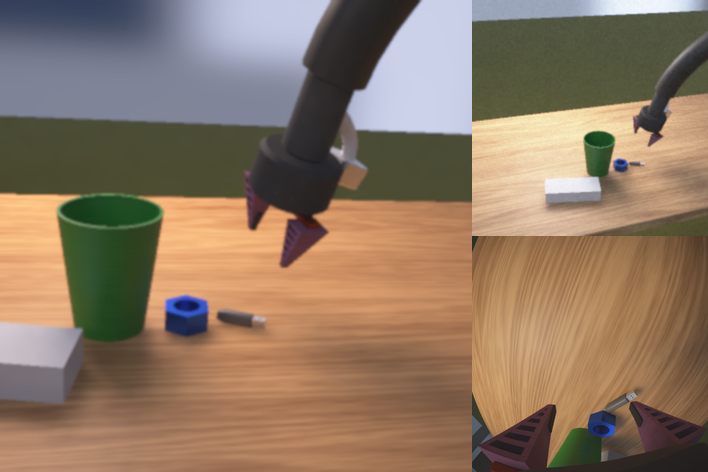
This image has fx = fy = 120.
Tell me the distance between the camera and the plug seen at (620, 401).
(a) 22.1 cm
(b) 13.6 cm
b

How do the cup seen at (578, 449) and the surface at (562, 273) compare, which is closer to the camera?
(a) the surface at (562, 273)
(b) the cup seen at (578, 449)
a

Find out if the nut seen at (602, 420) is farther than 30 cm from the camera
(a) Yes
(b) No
b

